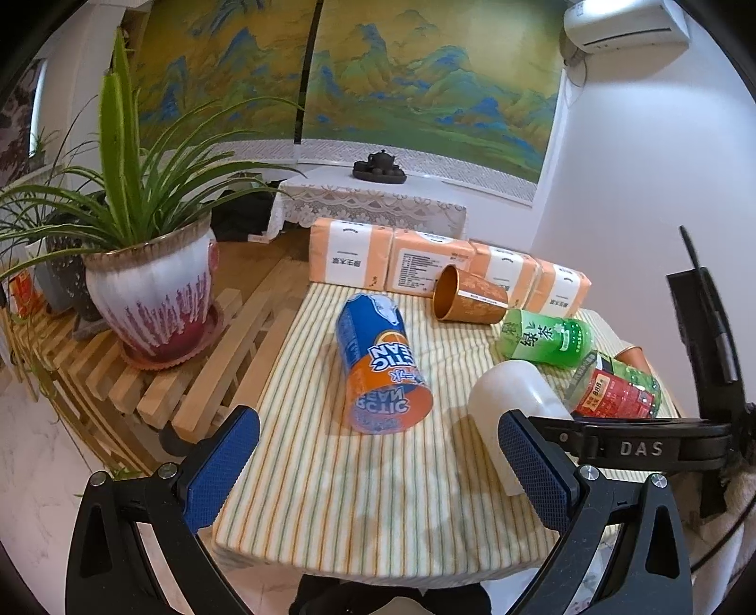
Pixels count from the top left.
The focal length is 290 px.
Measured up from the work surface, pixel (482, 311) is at 2.8cm.
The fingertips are 10.7cm off the work surface.
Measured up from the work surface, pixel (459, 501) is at 0.0cm.
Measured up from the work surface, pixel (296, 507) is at 0.0cm.
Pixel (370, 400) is 4.7cm above the work surface.
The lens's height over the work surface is 21.2cm.
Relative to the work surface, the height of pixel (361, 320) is 6.0cm.
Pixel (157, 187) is 16.5cm above the work surface.
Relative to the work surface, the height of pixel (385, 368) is 6.4cm.
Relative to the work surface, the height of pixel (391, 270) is 3.3cm.
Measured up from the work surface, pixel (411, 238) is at 8.2cm.
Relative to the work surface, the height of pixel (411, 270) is 3.7cm.
